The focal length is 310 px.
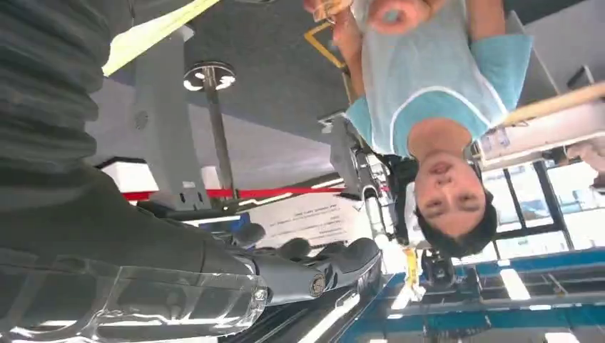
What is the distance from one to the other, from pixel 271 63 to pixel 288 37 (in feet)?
0.975

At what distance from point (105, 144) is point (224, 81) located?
143.9 cm

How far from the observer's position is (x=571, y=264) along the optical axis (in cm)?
502.6

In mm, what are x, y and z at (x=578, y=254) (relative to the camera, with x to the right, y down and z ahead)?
(4500, 1313, 5005)

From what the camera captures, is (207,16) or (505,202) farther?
(505,202)

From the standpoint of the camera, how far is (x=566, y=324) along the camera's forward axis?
3.267 m

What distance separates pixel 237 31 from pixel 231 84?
611 millimetres

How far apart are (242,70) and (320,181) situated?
17.866 feet

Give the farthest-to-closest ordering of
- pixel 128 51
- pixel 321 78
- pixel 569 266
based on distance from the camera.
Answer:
pixel 569 266 > pixel 321 78 > pixel 128 51

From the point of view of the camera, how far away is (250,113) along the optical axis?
293.3 centimetres

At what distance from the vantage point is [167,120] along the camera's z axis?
1437mm

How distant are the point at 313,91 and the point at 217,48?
1088mm

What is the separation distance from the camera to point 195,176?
1.459 meters

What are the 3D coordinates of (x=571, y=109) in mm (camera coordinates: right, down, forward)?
(1904, -455, 2167)

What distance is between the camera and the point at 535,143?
2259 millimetres

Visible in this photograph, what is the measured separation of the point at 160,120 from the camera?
1.409 metres

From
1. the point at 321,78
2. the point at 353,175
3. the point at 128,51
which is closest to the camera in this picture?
the point at 128,51

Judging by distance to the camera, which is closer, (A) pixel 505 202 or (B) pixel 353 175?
(B) pixel 353 175

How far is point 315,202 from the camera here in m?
7.753

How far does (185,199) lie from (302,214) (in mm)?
6570

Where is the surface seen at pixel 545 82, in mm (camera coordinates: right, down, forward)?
(1789, -674, 2258)

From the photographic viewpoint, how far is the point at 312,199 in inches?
306.57
